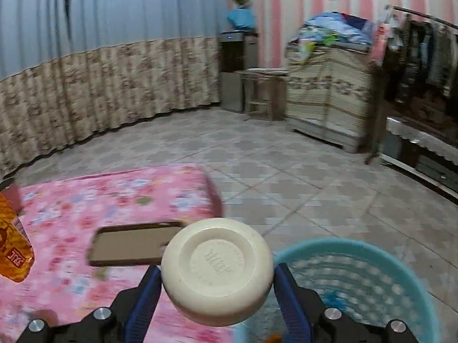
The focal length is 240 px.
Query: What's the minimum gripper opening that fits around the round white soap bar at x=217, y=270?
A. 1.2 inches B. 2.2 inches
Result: B
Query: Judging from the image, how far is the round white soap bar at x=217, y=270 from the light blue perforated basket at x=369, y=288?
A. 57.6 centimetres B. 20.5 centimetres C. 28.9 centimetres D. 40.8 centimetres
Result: C
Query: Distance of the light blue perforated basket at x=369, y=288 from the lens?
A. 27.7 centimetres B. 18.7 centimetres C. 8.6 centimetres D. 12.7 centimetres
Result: A
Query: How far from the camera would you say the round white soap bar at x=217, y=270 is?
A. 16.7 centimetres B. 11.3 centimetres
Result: B
